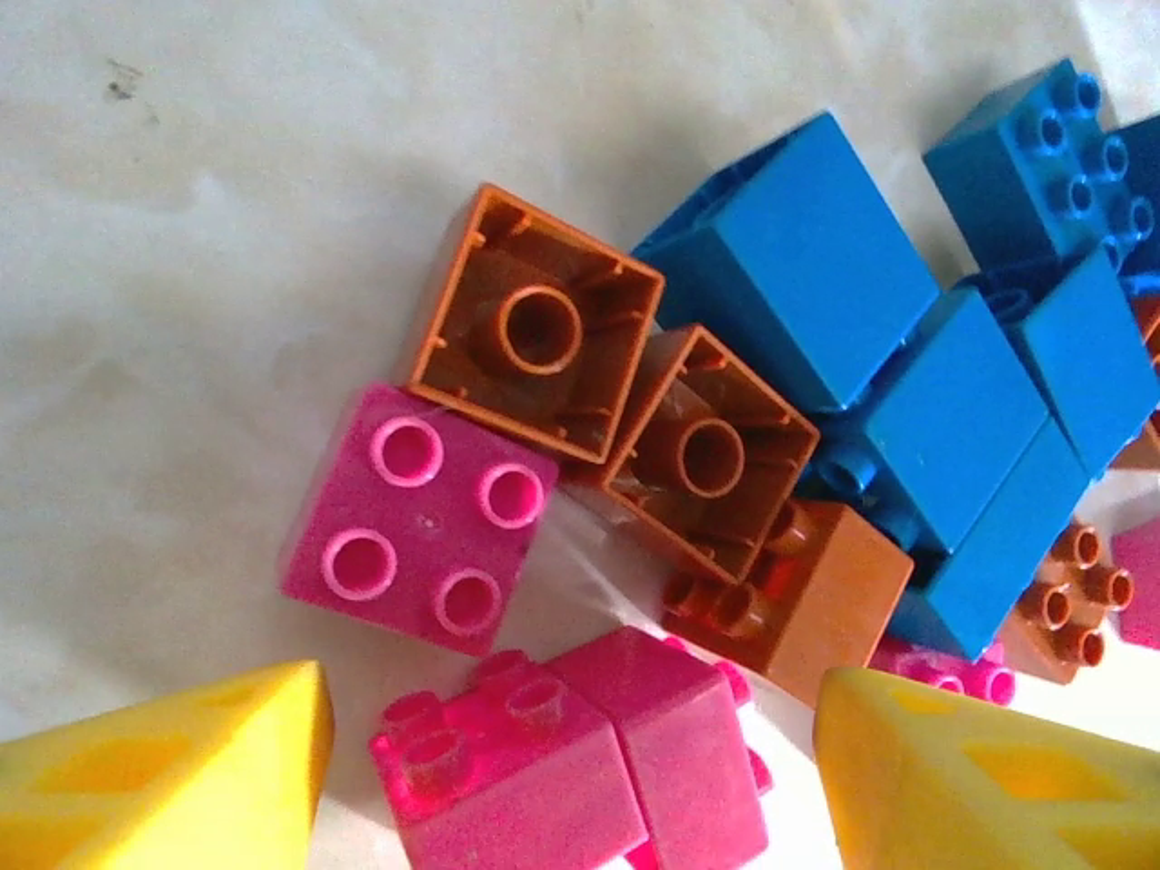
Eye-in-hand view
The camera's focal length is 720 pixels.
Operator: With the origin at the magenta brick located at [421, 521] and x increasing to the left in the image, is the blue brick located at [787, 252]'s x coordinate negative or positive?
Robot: negative
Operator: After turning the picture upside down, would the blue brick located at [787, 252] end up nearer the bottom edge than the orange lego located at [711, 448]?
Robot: yes
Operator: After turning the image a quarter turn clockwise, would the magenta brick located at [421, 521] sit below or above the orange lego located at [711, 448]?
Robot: above
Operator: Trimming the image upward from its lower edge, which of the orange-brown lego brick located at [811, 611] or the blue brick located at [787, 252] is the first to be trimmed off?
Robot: the orange-brown lego brick
